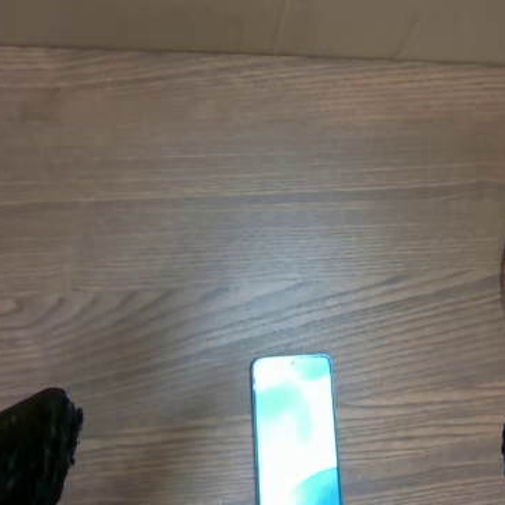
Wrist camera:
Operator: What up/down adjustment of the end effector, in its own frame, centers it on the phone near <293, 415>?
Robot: Go 24.9 centimetres down.
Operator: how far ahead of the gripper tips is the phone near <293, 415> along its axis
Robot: About 24.3 centimetres, forward only.
